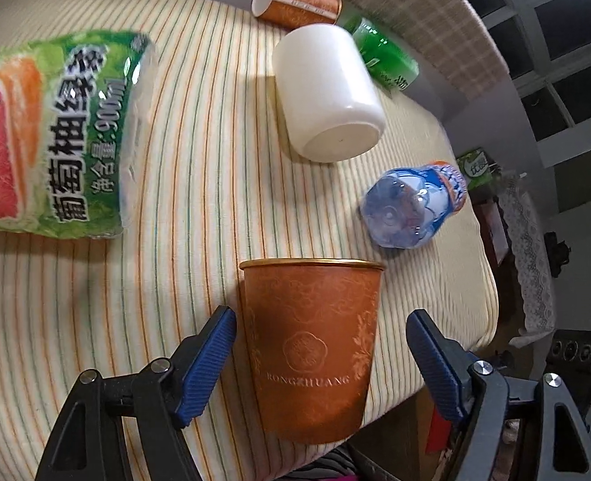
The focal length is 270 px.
- distance from camera to the white cup at column 328, row 93 (cm): 15.1
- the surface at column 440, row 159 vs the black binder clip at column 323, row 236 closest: not found
- the surface at column 414, row 33 camera distance (cm): 29.3
- camera-to-blue-labelled bottle at column 414, row 208 distance (cm): 17.9
